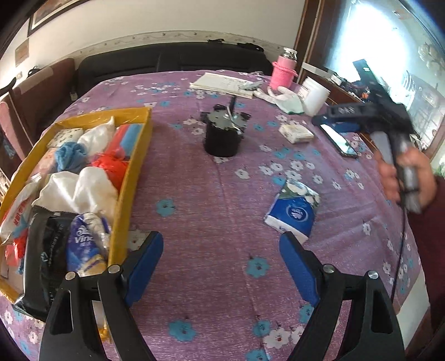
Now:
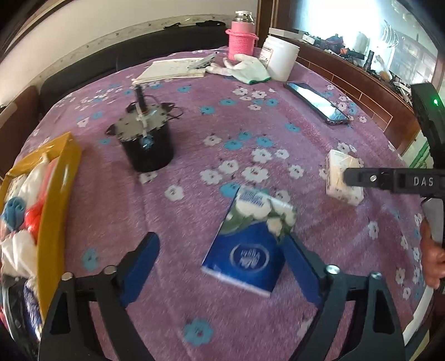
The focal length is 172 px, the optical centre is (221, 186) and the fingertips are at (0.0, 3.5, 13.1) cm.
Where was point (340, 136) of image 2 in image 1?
[349, 166]
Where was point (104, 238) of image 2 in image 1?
[182, 193]
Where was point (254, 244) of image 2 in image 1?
[299, 207]
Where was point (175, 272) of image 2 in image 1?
[244, 221]
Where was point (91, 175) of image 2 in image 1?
[164, 147]
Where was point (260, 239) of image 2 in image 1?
[302, 205]
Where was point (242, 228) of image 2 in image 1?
[292, 197]
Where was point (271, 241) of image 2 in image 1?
[308, 207]
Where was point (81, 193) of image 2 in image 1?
[156, 159]
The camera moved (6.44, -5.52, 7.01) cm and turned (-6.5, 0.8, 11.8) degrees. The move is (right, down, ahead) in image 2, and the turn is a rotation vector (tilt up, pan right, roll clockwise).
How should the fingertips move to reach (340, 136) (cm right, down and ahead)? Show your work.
Same point in image 1: (349, 166)
Lens distortion: too large to triangulate
Depth ~ 23.3 cm
Right of the camera ~ 20.5 cm
Down from the camera ~ -8.7 cm
Offset = (right, down, depth) - fingertips = (20.5, -8.7, 23.3) - (0.0, 3.5, 13.1) = (20.5, -12.2, 10.2) cm
Between the fingers? no
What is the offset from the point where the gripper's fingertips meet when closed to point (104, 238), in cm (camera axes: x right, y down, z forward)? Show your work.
Same point in image 1: (182, 193)
Lens distortion: too large to triangulate
Depth ~ 13.0 cm
Right of the camera ~ -11.2 cm
Down from the camera ~ 4.9 cm
Offset = (right, down, depth) - fingertips = (-11.2, 4.9, 13.0) - (0.0, 3.5, 13.1) = (-11.2, 1.4, -0.1) cm
Between the fingers? no
